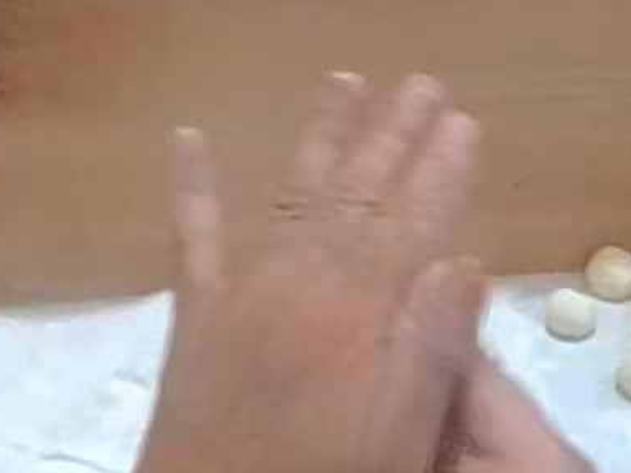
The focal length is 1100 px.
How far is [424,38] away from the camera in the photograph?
1.831ft

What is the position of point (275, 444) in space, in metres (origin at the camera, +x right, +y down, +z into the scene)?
(-0.010, 0.055, 0.295)

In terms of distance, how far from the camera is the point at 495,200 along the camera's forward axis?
0.614 metres

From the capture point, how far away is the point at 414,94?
35.0 cm

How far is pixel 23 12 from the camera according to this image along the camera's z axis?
55.5cm

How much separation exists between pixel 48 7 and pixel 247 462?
12.97 inches

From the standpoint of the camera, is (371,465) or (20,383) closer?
(371,465)

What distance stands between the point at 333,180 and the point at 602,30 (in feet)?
0.911

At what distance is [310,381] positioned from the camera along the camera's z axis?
0.982 ft

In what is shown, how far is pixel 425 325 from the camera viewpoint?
0.990ft

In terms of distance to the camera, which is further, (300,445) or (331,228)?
(331,228)

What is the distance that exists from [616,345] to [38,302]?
33.1 cm

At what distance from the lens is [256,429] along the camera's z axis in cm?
29.8

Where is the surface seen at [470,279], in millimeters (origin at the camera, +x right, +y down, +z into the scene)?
(43, 12, 304)

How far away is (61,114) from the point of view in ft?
1.975

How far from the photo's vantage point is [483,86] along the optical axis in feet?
1.895

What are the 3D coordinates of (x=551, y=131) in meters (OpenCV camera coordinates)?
(0.130, -0.058, 0.594)

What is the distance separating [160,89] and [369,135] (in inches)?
10.27

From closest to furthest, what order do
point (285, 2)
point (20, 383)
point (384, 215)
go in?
point (384, 215) < point (285, 2) < point (20, 383)

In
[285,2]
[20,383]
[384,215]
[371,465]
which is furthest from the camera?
[20,383]

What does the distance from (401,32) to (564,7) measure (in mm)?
85

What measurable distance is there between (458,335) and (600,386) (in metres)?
0.274

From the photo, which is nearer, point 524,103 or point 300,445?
point 300,445
